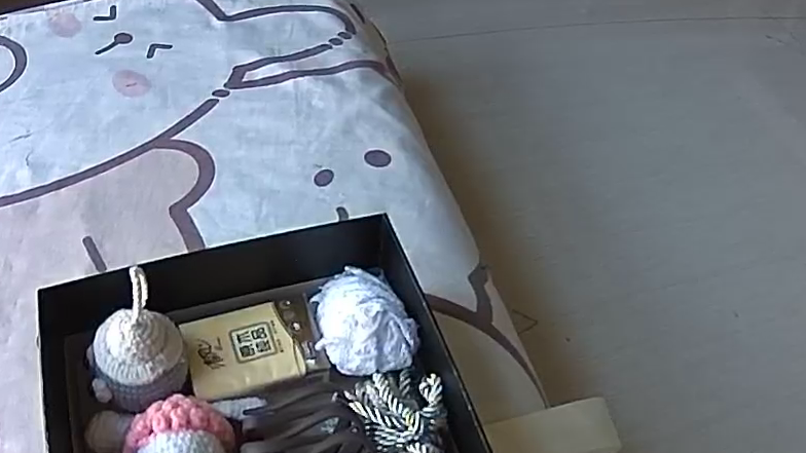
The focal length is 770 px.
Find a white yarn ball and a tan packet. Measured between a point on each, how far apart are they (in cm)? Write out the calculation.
White yarn ball: at (364, 322), depth ≈ 38.9 cm
Tan packet: at (244, 355), depth ≈ 40.7 cm
Difference across the image ≈ 6.9 cm
Depth difference = 40.7 − 38.9 = 1.8 cm
Distance = √(difference across the image² + depth difference²) = √(6.9² + 1.8²) = 7.1 cm
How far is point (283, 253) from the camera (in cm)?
42.2
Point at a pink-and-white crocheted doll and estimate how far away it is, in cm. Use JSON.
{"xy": [177, 445], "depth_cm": 34.6}
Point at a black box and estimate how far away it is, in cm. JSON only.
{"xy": [59, 409], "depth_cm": 36.1}
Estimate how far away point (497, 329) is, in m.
0.48
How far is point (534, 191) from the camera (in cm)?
80.2
